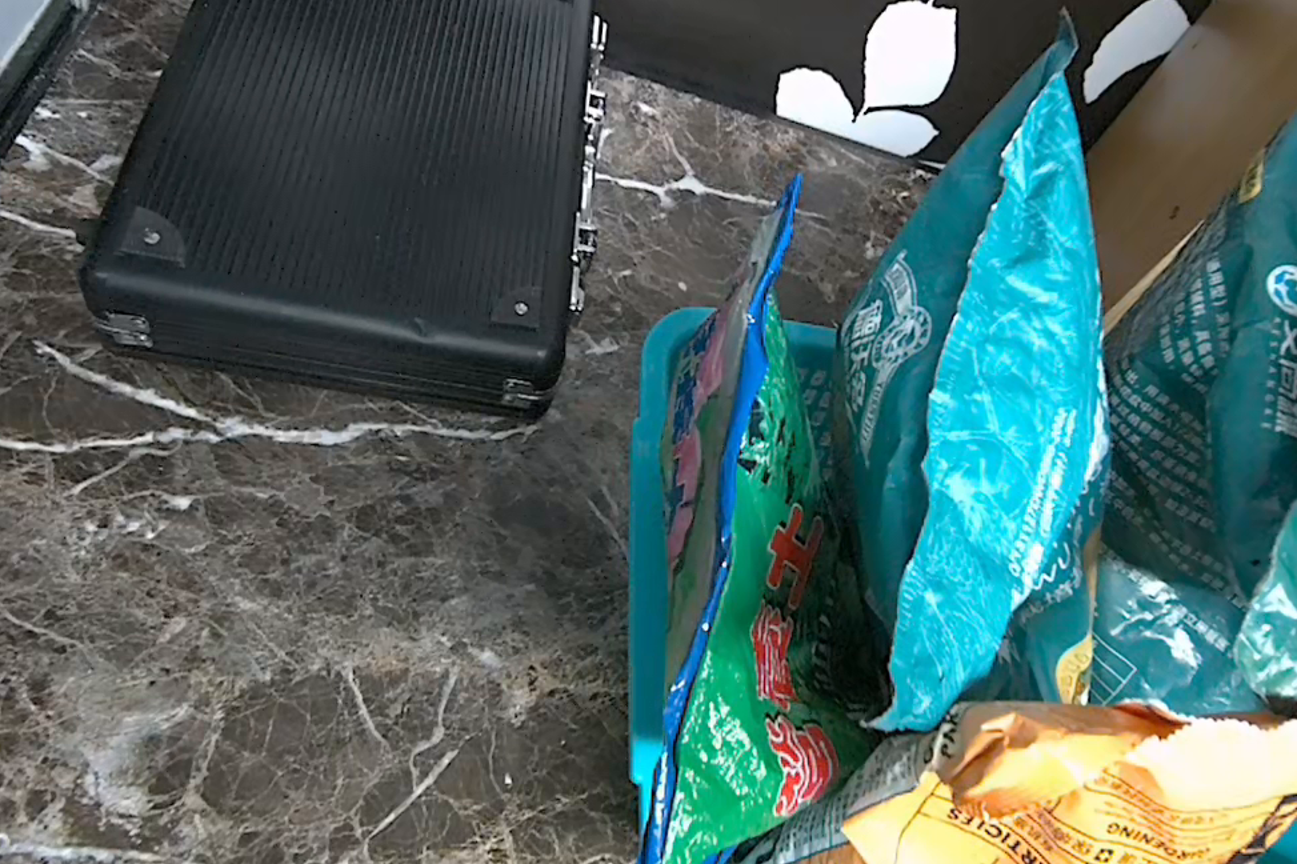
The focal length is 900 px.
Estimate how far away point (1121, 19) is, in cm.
63.5
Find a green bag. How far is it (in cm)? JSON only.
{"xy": [1268, 574], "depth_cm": 25.1}
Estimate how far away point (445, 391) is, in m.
0.440
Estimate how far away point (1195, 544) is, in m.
0.327
